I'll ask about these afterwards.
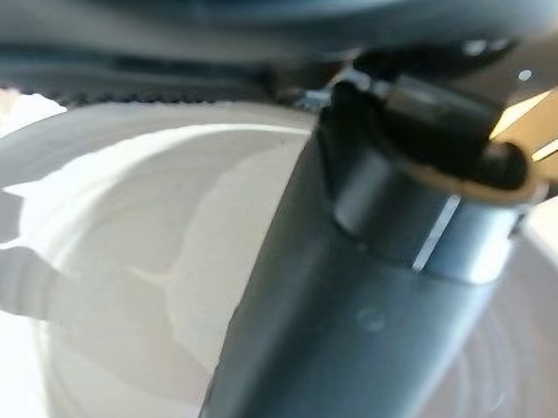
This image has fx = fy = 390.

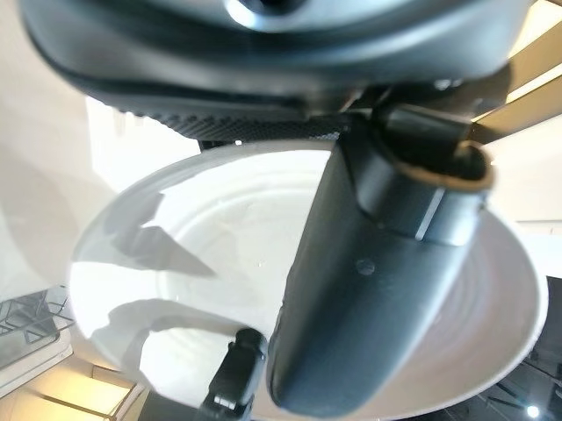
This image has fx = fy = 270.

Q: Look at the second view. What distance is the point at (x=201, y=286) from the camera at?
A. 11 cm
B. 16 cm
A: B. 16 cm
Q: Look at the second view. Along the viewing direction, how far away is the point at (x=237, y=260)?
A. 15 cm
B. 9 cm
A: A. 15 cm
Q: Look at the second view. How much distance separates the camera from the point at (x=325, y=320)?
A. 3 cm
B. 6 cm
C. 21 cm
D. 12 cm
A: B. 6 cm
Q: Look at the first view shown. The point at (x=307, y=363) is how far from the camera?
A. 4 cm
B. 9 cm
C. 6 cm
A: C. 6 cm
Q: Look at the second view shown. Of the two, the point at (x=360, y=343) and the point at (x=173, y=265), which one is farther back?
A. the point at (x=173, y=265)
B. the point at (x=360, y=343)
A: A. the point at (x=173, y=265)
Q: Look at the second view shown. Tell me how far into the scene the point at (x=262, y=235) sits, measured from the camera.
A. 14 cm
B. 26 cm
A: A. 14 cm
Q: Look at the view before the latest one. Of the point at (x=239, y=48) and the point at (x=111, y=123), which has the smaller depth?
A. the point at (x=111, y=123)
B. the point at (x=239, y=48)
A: B. the point at (x=239, y=48)
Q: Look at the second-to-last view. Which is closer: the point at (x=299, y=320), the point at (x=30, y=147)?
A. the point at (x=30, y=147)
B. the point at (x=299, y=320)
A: B. the point at (x=299, y=320)
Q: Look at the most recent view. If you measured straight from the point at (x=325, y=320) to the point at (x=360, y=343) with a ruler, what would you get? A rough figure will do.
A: 1 cm
